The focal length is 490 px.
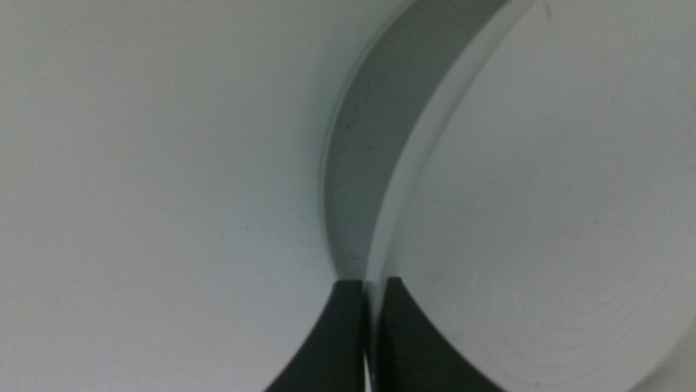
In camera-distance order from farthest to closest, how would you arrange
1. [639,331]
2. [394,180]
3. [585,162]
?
[394,180]
[639,331]
[585,162]

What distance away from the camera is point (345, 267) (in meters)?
0.213

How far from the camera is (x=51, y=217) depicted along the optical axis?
0.603 ft

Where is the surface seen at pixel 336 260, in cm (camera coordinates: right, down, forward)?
(-0.5, 2.8, 21.3)

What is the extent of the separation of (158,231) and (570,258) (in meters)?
0.147

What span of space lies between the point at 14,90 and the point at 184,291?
95mm

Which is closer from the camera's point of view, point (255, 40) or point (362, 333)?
point (362, 333)

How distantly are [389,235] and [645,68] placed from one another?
0.075 meters

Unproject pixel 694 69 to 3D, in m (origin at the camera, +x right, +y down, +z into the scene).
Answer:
(0.088, -0.032, 0.125)

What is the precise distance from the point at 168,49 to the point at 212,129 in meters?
0.032

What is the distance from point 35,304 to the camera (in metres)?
0.188

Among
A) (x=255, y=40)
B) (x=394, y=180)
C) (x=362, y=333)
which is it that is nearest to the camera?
(x=362, y=333)

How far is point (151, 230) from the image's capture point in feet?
0.634

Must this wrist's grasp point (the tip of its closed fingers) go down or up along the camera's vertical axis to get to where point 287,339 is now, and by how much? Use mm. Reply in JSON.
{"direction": "down", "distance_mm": 32}

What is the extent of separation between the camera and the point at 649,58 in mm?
120

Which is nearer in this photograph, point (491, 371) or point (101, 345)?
point (491, 371)

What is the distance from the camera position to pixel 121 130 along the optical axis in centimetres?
18.3

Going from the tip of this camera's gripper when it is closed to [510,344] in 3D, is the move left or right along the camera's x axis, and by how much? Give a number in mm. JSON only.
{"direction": "right", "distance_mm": 43}

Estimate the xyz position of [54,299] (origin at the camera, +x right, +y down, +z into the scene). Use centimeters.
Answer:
(-11.2, 4.0, 19.0)

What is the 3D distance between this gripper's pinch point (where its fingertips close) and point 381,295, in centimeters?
1.8

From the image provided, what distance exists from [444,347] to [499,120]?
0.190 feet

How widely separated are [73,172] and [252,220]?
6.8cm

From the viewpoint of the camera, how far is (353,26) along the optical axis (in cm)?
19.6

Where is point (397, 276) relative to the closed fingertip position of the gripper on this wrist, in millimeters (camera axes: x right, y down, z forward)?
(9, -11, 5)

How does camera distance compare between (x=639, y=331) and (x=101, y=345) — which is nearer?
(x=639, y=331)

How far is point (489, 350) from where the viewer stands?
14.1 centimetres

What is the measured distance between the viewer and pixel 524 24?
10.9 centimetres
